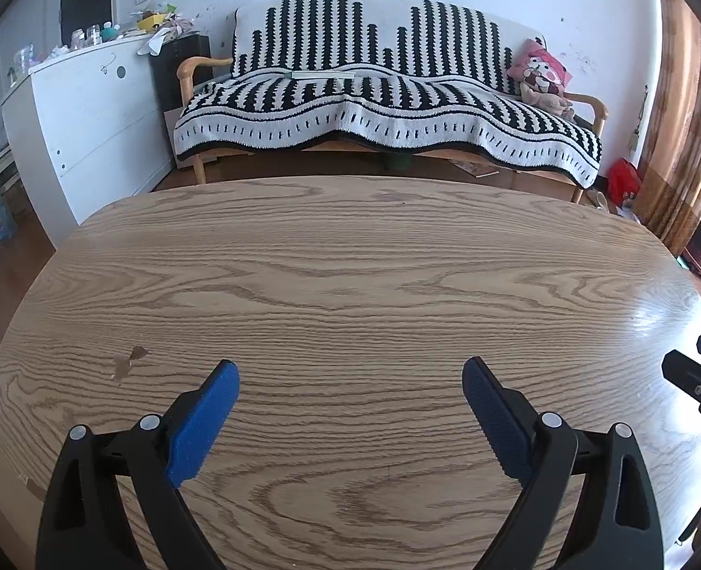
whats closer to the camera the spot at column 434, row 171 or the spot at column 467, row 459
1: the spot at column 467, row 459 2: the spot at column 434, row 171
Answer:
1
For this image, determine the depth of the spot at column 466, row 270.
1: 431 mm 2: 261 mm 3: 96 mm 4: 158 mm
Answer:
2
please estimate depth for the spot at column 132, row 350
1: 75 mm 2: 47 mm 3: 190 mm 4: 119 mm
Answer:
3
